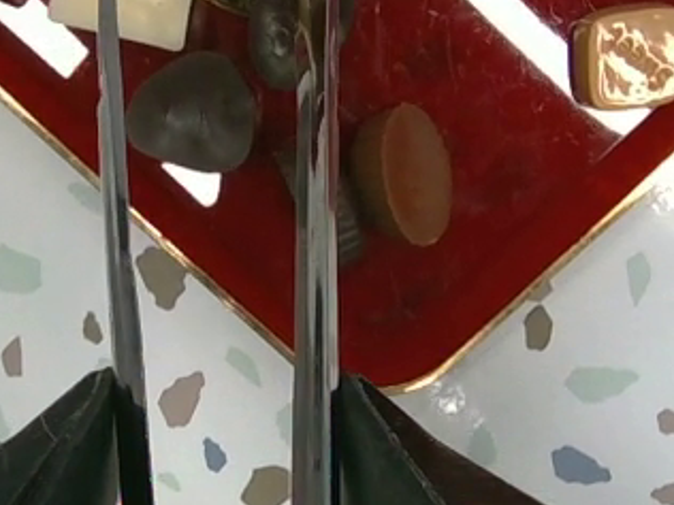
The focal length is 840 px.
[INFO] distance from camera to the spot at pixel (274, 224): 0.242 m.
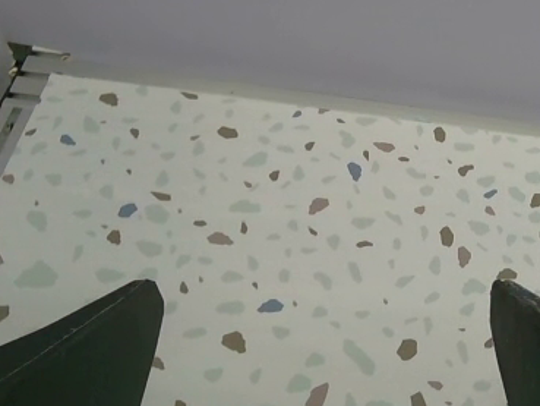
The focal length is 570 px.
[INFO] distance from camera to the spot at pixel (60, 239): 0.475 m.
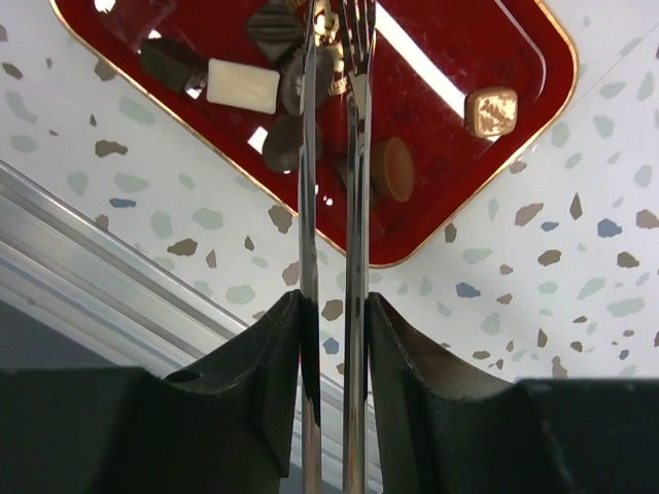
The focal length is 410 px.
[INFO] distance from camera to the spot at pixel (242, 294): 0.284 m.
